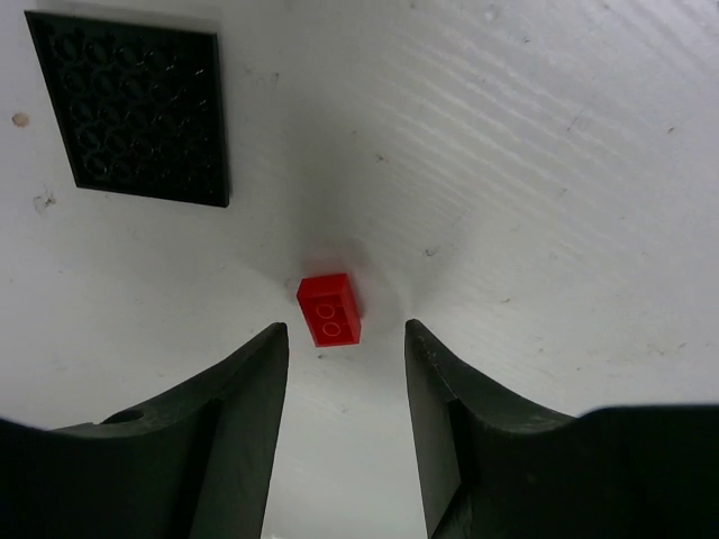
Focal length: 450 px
Q1. How far is the surface at column 563, row 286 from the surface at column 202, row 44 in inches?
A1. ~5 in

Q2. camera to the surface at column 563, row 286 distance pls
Measure in inches.
A2. ~6 in

Q3. Say whether the surface at column 698, row 33 is located less than 9 in from the camera that shot this. (Y/N)
A3. Y

Q4. Who is nearer to the camera, the surface at column 179, row 474 or the surface at column 291, row 386?
A4. the surface at column 179, row 474

Q5. am i right that the surface at column 98, row 29 is further from camera than the surface at column 93, row 299
(Y/N)
A5. N

Q6. What is the distance between the camera and the surface at column 202, row 44 in inches?
A6. ~4 in

Q7. Estimate, in the real 3D scene, the distance from the surface at column 179, row 474 to the surface at column 698, row 33. Measure in inches.
A7. ~5 in

